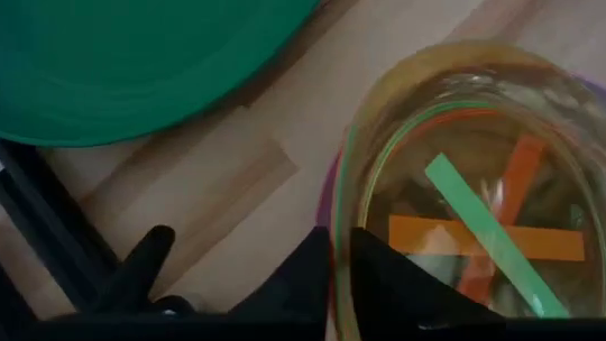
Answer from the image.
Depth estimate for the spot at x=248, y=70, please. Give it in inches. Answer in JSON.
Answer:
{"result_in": 6.4}
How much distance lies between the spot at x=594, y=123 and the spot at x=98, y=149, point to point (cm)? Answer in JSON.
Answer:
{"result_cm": 23.4}
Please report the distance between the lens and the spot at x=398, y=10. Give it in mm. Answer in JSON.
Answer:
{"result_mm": 185}
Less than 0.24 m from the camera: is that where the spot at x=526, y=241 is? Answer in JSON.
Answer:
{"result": true}
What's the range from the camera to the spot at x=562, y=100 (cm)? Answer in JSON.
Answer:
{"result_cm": 14.2}
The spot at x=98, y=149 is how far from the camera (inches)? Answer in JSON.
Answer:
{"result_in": 7.8}
